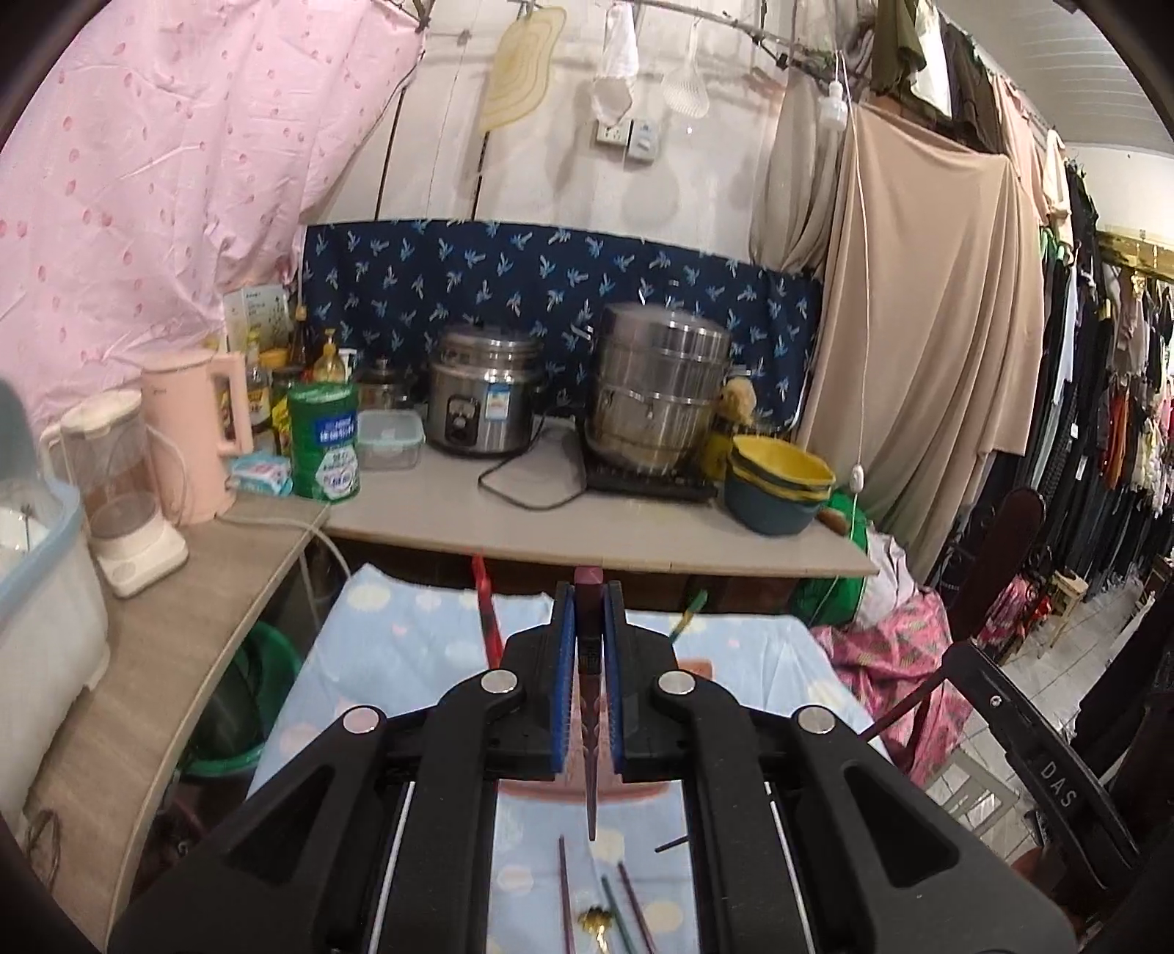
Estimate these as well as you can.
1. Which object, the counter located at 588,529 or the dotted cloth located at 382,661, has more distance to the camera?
The counter
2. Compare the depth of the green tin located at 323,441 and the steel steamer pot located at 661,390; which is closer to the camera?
The green tin
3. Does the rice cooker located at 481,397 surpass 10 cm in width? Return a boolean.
True
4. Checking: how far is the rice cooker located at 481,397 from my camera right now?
87.8 cm
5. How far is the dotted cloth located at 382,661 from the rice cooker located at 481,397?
57.2 cm
